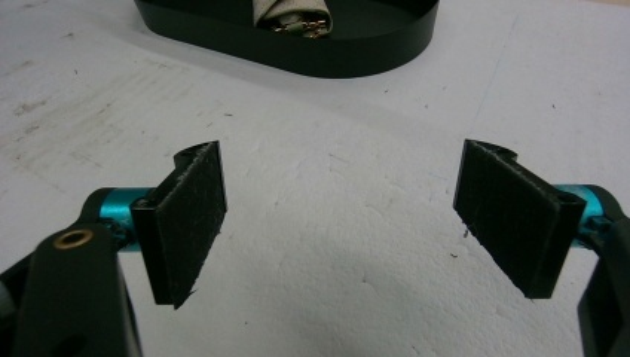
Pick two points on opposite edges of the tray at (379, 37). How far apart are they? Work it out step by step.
Physical size ≈ 21.3 cm
Edges: (176, 38), (430, 38)
Size in the image = 430 - 176 = 254 px
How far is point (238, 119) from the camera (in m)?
0.211
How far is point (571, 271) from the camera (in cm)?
13.3
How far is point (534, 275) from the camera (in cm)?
7.6
